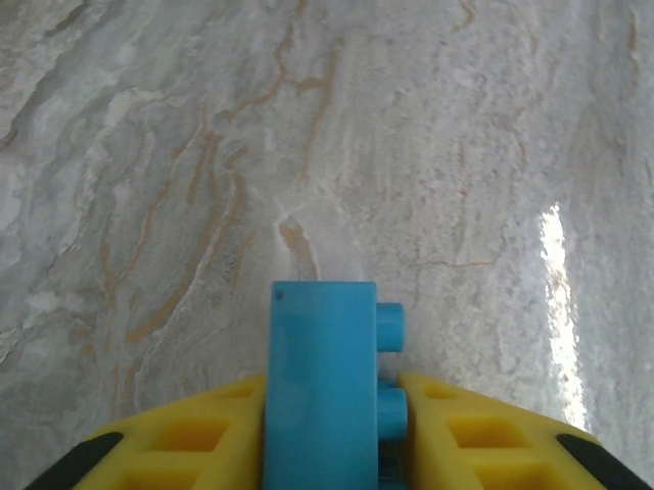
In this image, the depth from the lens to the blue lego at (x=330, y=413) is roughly 66 mm.
